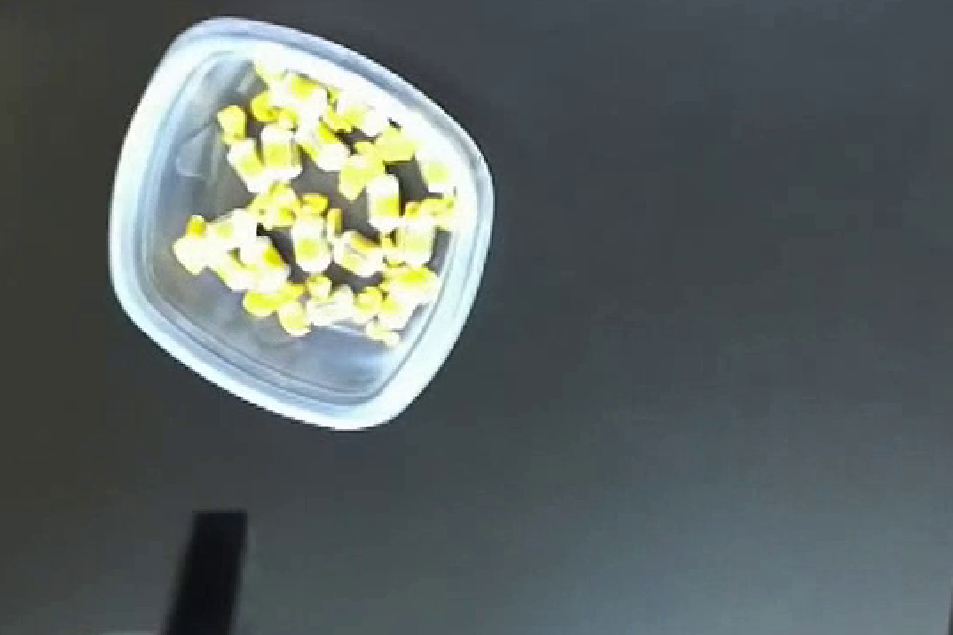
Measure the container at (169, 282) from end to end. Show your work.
Physical size ≈ 18.3 cm
Endpoints: (122, 142), (470, 307)
Size in the image = sqrt((470 - 122)^2 + (307 - 142)^2) = 385 px
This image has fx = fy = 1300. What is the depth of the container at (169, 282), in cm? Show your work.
Distance from the camera = focal length * physical size / size in the image = 1300 * 18.3 / 385 = 61.8 cm
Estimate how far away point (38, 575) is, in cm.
84.0
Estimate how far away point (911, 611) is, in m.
0.639
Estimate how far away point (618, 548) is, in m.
0.681
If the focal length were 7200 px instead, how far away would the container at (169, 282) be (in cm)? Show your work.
Distance from the camera = focal length * physical size / size in the image = 7200 * 18.3 / 385 = 342.2 cm
